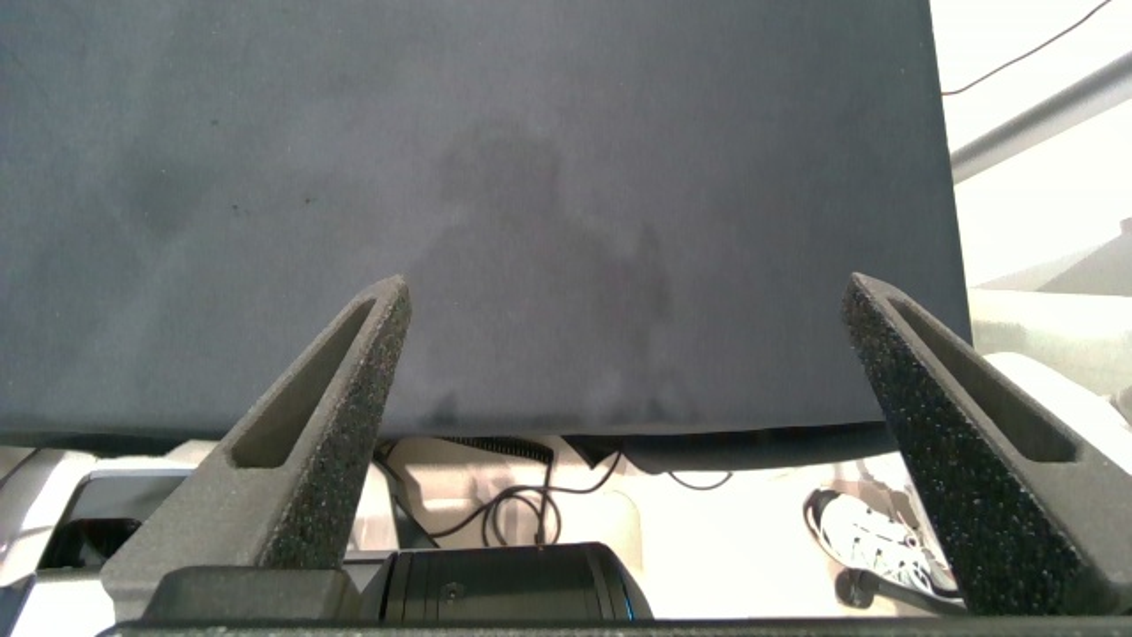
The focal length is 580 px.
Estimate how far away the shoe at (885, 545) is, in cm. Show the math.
Real size ≈ 10.4 cm
Endpoints: (872, 570), (898, 522)
Size in the image = sqrt((898 - 872)^2 + (570 - 522)^2) = 55 px
Distance = focal length * real size / size in the image = 580 * 10.4 / 55 = 109.7 cm
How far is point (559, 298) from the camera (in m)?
0.294
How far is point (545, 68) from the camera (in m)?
0.313
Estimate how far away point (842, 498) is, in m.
1.116
